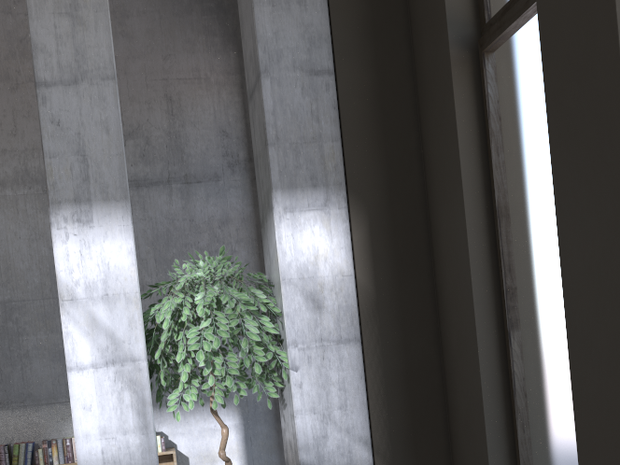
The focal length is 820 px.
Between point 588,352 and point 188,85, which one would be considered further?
point 188,85

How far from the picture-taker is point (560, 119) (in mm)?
3174

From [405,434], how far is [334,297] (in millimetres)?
845

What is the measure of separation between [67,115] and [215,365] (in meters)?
1.47

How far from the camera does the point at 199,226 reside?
25.5ft

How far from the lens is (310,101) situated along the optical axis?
4.55 metres

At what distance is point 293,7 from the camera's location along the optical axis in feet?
15.1

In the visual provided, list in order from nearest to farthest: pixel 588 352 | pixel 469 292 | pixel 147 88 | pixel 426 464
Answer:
1. pixel 588 352
2. pixel 469 292
3. pixel 426 464
4. pixel 147 88

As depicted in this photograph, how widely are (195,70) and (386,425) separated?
4662mm

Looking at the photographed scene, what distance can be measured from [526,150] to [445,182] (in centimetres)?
54

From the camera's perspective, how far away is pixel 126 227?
426 centimetres

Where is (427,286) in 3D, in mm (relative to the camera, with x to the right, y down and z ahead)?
(643, 296, 4523)

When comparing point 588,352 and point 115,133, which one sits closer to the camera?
point 588,352

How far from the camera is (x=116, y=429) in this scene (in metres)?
4.08

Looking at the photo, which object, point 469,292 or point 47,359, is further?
point 47,359

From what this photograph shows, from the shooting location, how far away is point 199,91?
26.1ft

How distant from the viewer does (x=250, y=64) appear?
4.79 meters

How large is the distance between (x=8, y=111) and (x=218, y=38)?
6.65ft

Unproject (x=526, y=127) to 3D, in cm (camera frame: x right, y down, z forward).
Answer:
(98, -46, 388)

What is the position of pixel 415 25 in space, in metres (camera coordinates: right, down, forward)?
(0.56, -1.08, 4.65)

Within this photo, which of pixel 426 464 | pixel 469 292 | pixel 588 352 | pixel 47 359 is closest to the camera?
pixel 588 352

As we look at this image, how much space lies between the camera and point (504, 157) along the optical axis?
4102mm

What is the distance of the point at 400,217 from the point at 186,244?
3.56 metres
